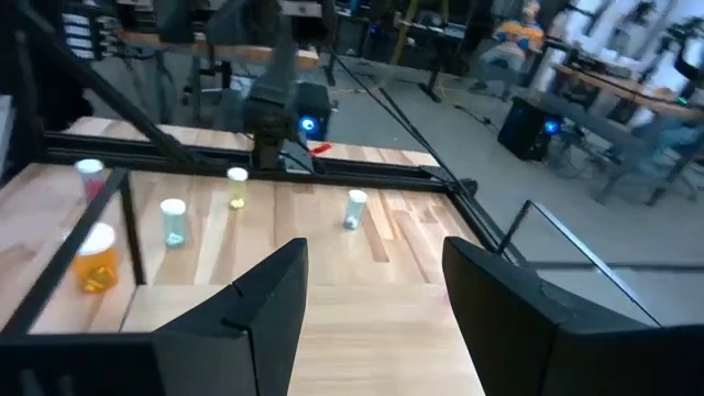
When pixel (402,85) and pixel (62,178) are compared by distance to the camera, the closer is pixel (62,178).
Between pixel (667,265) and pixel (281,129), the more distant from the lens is pixel (667,265).
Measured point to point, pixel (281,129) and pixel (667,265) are 271 cm apart.
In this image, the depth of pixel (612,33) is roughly 333 cm.
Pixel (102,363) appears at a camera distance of 3 cm.
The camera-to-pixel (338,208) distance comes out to 62 cm.
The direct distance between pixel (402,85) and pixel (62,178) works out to 414 cm.
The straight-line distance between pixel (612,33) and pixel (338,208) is 399 cm.
